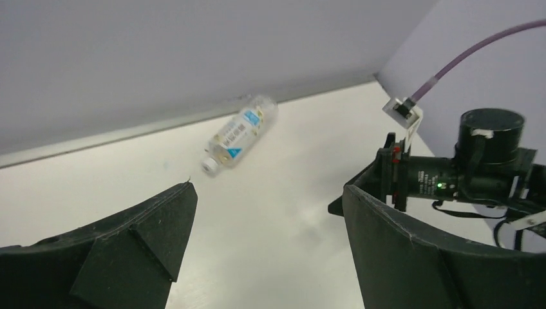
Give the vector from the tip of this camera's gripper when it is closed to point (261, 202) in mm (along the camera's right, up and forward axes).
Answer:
(-26, -71, 398)

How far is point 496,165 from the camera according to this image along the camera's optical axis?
29.9cm

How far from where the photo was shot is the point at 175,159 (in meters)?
0.538

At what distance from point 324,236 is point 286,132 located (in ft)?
0.812

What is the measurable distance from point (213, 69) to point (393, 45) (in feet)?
1.716

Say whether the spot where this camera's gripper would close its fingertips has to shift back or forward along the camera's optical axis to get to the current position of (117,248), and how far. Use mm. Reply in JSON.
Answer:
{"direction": "back", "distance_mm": 70}

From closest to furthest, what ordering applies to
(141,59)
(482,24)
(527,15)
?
(141,59)
(527,15)
(482,24)

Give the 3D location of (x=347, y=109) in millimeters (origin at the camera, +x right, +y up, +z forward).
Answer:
(189, 131, 750)

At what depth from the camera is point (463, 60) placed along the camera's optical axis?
0.662 m

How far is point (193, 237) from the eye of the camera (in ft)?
1.573

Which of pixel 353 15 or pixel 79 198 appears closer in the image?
pixel 79 198

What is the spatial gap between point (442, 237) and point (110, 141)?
57.3 cm

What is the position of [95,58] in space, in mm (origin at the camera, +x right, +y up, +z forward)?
(-265, 145, 405)

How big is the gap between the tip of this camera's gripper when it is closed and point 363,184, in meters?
0.235

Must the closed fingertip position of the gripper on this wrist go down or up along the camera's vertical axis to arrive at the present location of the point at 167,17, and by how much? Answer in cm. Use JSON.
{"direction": "up", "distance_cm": 21.9}

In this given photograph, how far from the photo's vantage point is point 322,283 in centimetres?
50.5

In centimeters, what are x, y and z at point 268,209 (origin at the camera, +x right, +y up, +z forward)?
(-1.7, -10.1, 54.5)

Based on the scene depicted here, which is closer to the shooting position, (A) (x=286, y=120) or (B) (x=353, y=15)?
(B) (x=353, y=15)

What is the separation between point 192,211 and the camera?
0.146 meters

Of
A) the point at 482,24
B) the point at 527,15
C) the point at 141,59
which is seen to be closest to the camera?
the point at 141,59

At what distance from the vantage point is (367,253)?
0.105m

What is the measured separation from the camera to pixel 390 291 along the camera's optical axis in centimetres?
8.4

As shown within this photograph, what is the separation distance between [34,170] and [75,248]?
526 mm

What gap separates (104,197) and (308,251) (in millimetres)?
371

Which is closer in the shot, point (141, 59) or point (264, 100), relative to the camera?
point (141, 59)

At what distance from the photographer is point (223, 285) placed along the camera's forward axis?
0.456m

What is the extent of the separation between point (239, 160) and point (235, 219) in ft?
0.409
